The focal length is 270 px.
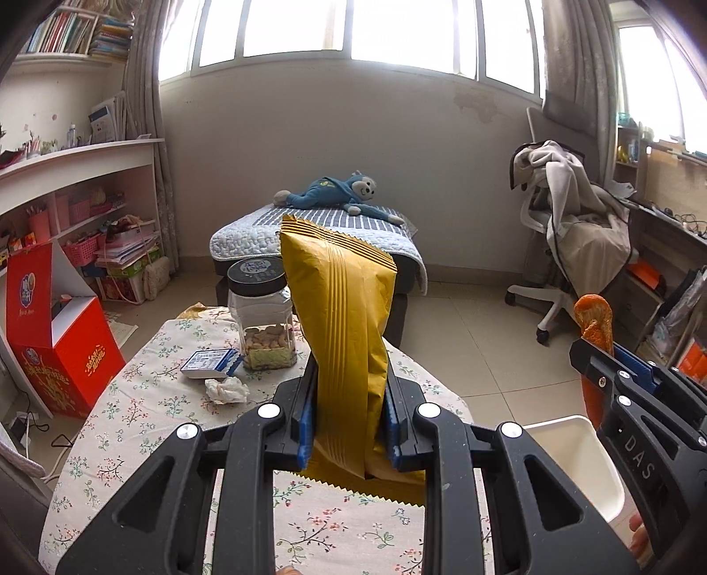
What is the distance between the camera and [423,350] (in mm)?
883

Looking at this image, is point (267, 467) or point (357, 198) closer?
point (267, 467)

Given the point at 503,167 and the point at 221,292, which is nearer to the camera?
the point at 221,292

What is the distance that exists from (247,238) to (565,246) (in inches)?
39.41

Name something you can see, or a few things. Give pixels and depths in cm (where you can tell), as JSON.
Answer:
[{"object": "white bin", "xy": [578, 460]}, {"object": "small blue-and-white box", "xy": [212, 363], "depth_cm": 37.0}, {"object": "yellow snack wrapper", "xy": [345, 327], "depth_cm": 8.9}, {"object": "crumpled white tissue", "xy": [226, 390], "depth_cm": 33.5}, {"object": "floral table", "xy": [146, 420], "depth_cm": 28.9}, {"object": "blue plush monkey", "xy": [345, 193], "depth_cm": 91.0}]

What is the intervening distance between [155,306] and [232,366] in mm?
935

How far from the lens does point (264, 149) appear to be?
106.0 centimetres

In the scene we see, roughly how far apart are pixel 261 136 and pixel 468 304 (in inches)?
47.40

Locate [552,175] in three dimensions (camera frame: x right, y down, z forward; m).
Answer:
(0.716, -0.413, 0.692)

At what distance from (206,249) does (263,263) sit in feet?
3.550

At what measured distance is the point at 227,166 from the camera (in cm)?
108.4

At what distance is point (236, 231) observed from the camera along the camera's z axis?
699 mm

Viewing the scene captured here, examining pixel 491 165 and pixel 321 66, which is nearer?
pixel 321 66

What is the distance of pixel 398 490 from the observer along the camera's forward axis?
82 millimetres

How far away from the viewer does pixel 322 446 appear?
0.281 ft

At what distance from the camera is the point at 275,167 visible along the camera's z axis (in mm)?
1102

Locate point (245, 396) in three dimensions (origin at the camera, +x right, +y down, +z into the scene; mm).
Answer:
(-147, 149, 351)

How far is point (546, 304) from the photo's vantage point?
1146mm
